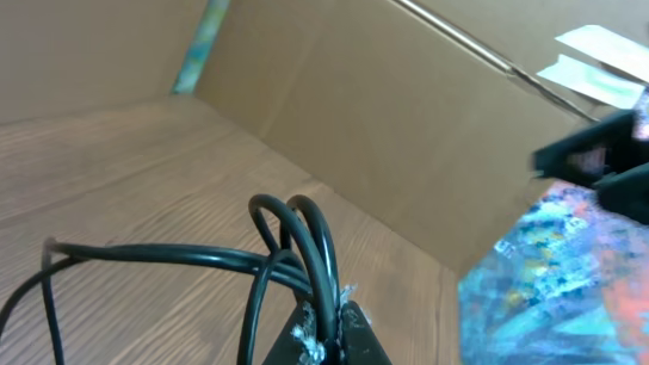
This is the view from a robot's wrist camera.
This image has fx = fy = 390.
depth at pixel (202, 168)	29 inches
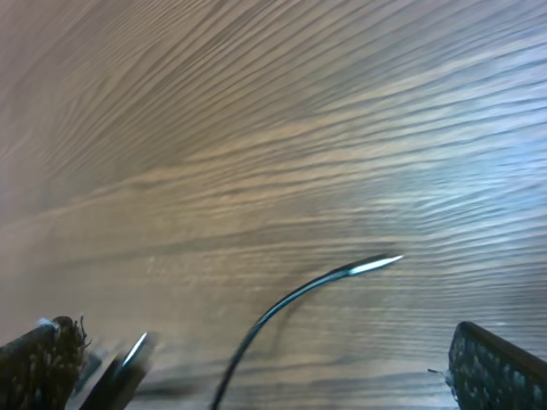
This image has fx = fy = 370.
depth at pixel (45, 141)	19 inches
